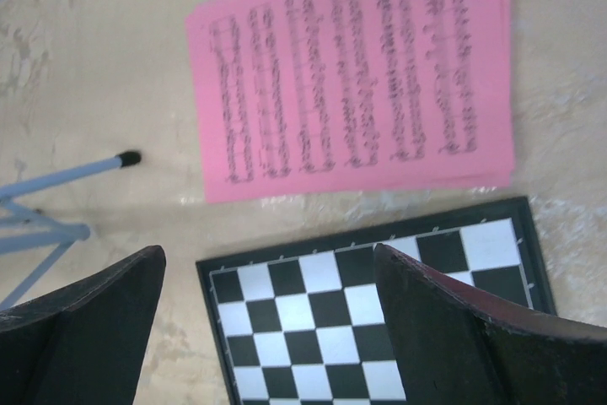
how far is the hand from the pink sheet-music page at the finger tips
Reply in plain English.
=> 25 cm.
